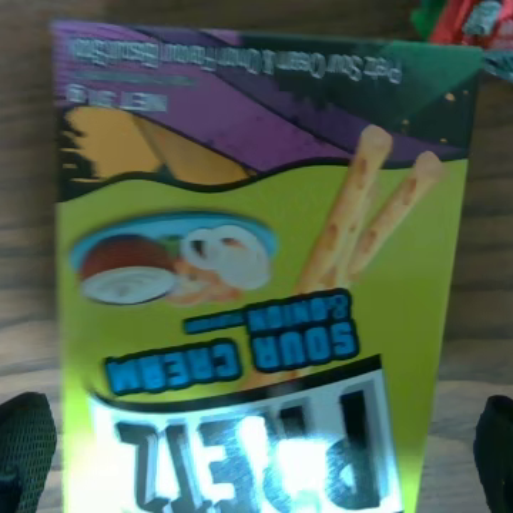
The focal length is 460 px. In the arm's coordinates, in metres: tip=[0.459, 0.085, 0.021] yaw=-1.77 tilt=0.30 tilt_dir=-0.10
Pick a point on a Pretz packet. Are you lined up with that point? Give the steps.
Pretz packet: pixel (264, 150)
Going straight down, the gripper lands at: (256, 420)
Error right in the picture ≈ 0.000 m
Error up in the picture ≈ 0.054 m
Picture right, in the arm's axes = (cos(yaw), sin(yaw)) = (cos(-1.77), sin(-1.77)) = (-0.198, -0.980)
Picture up, in the arm's axes = (-sin(yaw), cos(yaw)) = (0.980, -0.198)
Move = error right * picture right + error up * picture up = 0.000 * (-0.198, -0.980) + 0.054 * (0.980, -0.198) = (0.053, -0.011) m
New position = tip + move = (0.459, 0.085) + (0.053, -0.011) = (0.512, 0.074) m
Distance to move = sqrt(0.053^2 + (-0.011)^2) = 0.054 m
Lined up (within 0.02 m)? 0.054 >= 0.02, so no
